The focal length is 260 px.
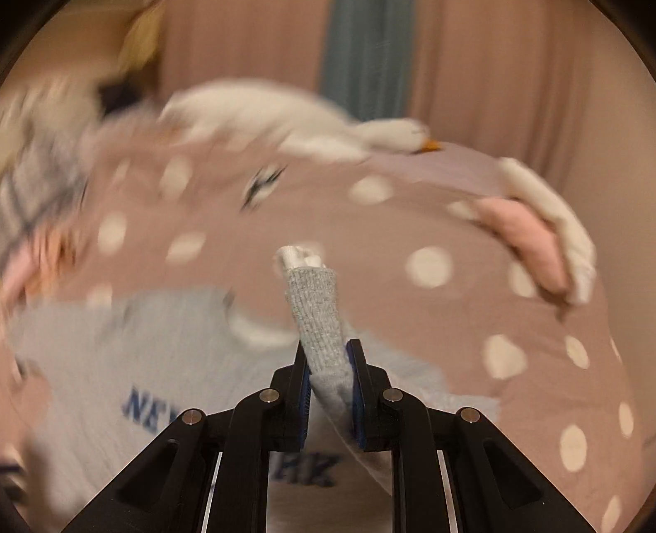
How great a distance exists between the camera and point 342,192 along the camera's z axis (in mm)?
447

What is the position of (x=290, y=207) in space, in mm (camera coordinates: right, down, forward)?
(-66, -104, 440)

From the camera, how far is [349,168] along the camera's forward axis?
1.604 feet

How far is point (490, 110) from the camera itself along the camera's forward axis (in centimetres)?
82.3

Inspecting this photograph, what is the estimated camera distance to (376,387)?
0.273 feet

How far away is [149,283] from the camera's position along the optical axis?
323mm

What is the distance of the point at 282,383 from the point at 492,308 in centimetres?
36.5

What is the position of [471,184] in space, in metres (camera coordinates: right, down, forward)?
(0.394, -0.233, 0.602)

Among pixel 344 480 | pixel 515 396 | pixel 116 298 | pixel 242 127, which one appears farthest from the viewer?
pixel 242 127

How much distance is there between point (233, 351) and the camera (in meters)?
0.254

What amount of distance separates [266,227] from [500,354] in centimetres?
41.4

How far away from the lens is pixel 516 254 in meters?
0.385

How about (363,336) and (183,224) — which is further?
(183,224)

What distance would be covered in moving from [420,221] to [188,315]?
0.391 meters

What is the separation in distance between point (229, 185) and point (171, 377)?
378 millimetres

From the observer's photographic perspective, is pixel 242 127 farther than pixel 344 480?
Yes

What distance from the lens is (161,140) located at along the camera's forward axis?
1.470 feet

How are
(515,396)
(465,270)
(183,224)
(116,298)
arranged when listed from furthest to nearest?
(183,224), (465,270), (116,298), (515,396)

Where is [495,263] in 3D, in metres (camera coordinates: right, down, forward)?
(0.295, -0.009, 0.381)

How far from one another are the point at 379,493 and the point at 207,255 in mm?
395

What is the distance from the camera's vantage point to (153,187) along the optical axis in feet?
1.414

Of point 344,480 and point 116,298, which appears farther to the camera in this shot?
point 116,298
